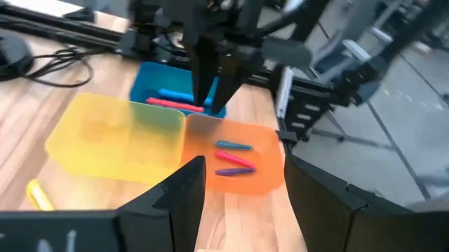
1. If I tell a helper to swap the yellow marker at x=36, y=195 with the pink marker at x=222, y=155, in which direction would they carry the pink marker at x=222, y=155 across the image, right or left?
left
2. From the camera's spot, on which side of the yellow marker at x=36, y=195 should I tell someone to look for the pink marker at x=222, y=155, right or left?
right
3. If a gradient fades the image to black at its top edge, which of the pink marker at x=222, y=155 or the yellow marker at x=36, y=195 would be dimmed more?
the pink marker
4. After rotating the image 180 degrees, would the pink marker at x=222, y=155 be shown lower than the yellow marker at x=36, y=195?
yes
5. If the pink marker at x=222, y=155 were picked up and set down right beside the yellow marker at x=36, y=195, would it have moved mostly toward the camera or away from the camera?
toward the camera
